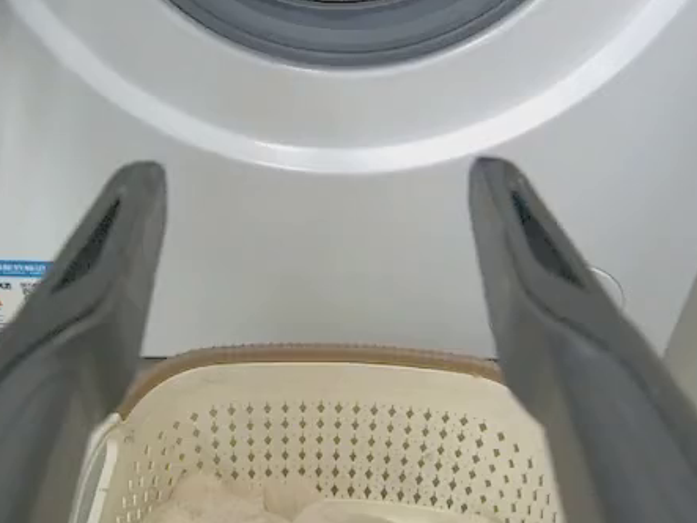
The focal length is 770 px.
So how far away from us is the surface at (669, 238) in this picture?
~62.0 cm
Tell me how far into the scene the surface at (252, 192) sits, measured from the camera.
~57.4 cm
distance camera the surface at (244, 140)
~55.9 cm
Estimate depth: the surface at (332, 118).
~55.4 cm
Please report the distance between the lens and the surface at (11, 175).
~55.8 cm
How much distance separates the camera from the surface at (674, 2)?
~48.6 cm
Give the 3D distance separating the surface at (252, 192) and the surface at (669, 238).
~33.3 cm
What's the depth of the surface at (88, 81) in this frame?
~51.0 cm
